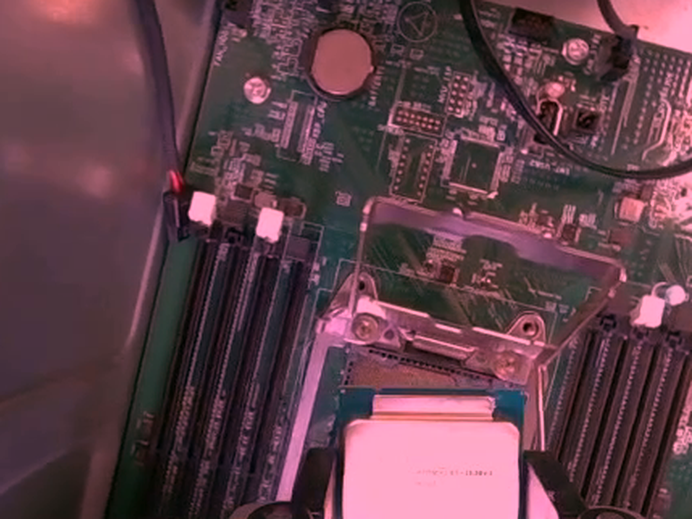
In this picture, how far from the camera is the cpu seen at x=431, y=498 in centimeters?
The camera is 13.7 cm from the cpu seen at x=431, y=498.

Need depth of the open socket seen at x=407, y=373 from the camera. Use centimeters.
I'd say 19.8 cm.

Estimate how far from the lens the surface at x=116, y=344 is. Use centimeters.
About 19.4 cm.

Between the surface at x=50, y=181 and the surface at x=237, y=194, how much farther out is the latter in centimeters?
The surface at x=237, y=194 is farther by 6.9 cm.

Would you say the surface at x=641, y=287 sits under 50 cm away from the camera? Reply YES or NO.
YES

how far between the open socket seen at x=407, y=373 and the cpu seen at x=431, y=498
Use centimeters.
It's about 6.4 cm.

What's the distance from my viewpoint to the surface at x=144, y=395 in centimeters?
Approximately 21.0 cm.

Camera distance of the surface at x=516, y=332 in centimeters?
Its depth is about 20.1 cm.

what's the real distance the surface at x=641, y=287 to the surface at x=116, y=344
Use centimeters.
Looks like 16.4 cm.

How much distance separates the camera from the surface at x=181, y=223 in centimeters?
Maybe 19.8 cm.

